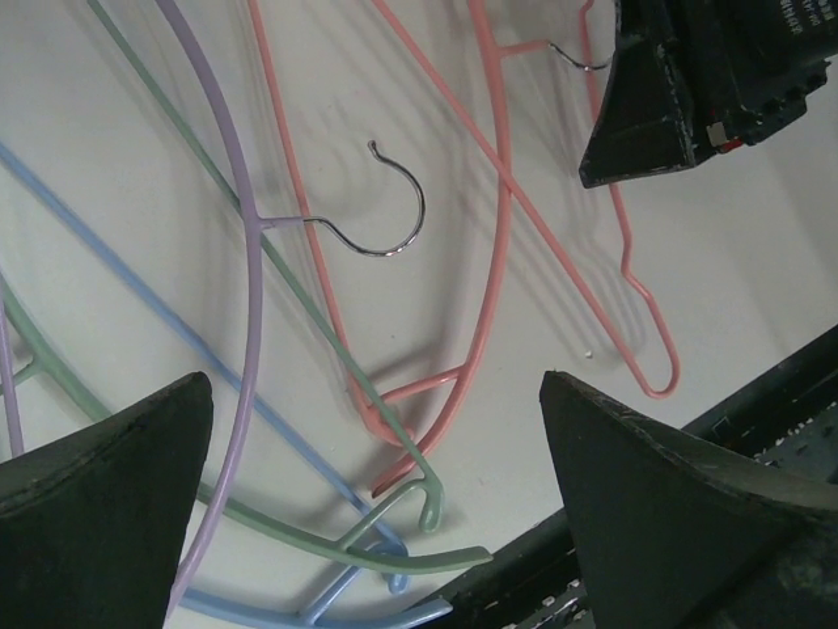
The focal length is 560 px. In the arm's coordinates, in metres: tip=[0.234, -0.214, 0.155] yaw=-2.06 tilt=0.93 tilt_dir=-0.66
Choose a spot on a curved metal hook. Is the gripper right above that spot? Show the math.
Curved metal hook: at (385, 160)
Where the gripper would land: (315, 358)
Error right in the image ≈ 0.033 m
Error up in the image ≈ 0.099 m
Image right, in the arm's axes = (cos(yaw), sin(yaw)) = (cos(-2.06), sin(-2.06)) = (-0.470, -0.883)
Image up, in the arm's axes = (-sin(yaw), cos(yaw)) = (0.883, -0.470)
Move = error right * image right + error up * image up = 0.033 * (-0.470, -0.883) + 0.099 * (0.883, -0.470) = (0.072, -0.076) m
New position = tip + move = (0.234, -0.214) + (0.072, -0.076) = (0.306, -0.290) m
Length of the move = sqrt(0.072^2 + (-0.076)^2) = 0.105 m
Lined up (within 0.02 m)? 0.105 >= 0.02, so no
